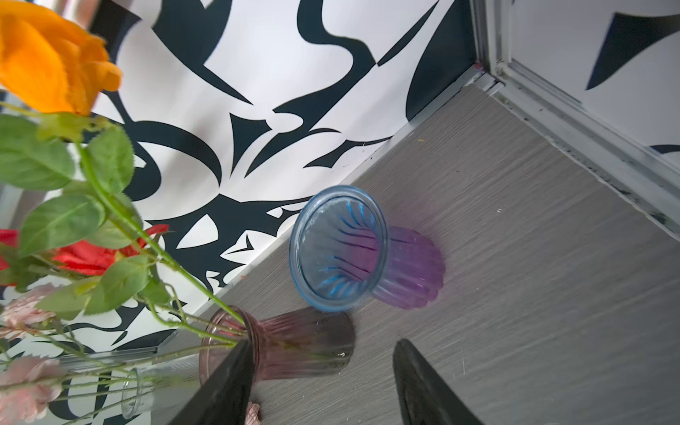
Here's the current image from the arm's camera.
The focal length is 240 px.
Query: Splitting the image down the middle and listing items per half, on which half's list, right or left, does the stem near column 107, row 199 not appear?
Result: Right.
Query: For a narrow frame that holds only half the photo, right or left, which half should go in so the stem near column 107, row 199 is excluded?
Result: Right.
Query: Would the lens need a shorter focus distance for the vase near column 305, row 356 than for the stem near column 107, row 199?
Result: No.
